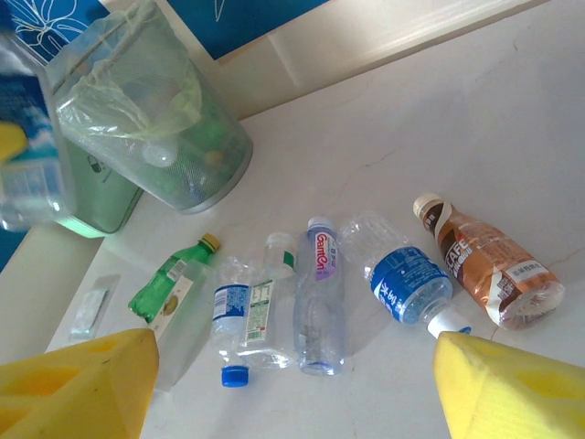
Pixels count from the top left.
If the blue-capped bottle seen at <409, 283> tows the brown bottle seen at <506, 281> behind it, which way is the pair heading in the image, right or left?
left
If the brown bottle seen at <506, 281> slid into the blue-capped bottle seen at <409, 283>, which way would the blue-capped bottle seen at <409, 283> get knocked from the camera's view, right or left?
left
